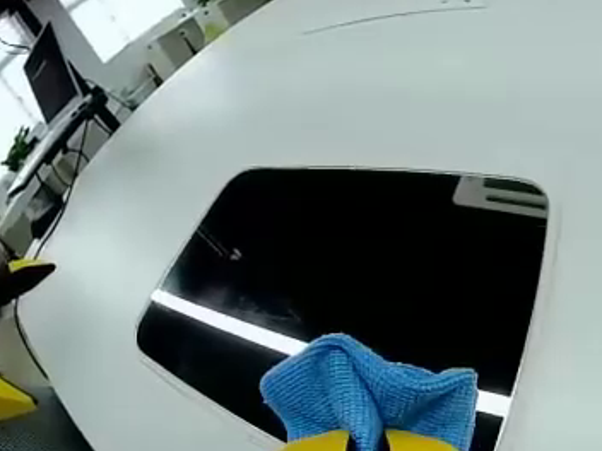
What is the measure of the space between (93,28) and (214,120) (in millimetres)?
4864

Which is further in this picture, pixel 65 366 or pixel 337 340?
pixel 65 366

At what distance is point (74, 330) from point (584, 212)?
407 mm

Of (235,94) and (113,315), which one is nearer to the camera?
(113,315)

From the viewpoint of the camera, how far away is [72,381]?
0.798ft

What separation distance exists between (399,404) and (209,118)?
0.42 metres

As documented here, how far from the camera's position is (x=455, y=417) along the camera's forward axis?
0.10 metres

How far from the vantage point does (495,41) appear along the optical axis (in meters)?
0.29

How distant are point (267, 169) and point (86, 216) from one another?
0.35m

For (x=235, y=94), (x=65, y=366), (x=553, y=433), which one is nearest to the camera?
(x=553, y=433)

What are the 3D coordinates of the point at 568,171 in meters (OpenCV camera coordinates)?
(0.148, -0.036, 0.160)

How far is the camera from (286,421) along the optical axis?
12.1 centimetres

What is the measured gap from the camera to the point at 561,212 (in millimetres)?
147

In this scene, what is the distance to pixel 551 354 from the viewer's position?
11.0 cm

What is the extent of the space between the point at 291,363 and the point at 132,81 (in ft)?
16.60

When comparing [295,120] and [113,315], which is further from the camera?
[295,120]

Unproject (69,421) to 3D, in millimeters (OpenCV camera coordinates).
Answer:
(-196, 147, 215)

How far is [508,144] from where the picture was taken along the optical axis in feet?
0.63

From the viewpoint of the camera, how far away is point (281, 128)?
324mm

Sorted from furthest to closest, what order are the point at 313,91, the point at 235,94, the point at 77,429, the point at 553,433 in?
the point at 235,94, the point at 313,91, the point at 77,429, the point at 553,433

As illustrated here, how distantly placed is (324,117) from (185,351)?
0.719 ft

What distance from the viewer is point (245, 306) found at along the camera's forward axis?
195 millimetres

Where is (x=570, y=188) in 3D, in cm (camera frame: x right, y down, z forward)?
(14.2, -2.5, 15.3)
